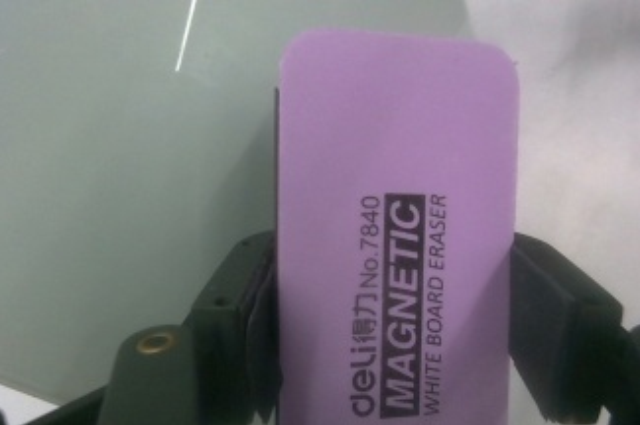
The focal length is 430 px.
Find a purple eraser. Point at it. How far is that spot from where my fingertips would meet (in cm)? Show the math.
Where the fingertips would meet: at (383, 264), depth ≈ 11.4 cm
Purple eraser: at (400, 103), depth ≈ 7.9 cm
Forward = object depth - fingertip depth = 7.9 - 11.4 = -3.5 cm
Right of the fingertips ≈ 0.0 cm
Down from the fingertips ≈ -3.2 cm
Straight-line distance = √(forward² + right² + down²) = √((-3.5)² + 0.0² + (-3.2)²) = 4.7 cm
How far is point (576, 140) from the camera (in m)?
0.258
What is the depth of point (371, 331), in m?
0.078
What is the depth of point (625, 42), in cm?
29.6
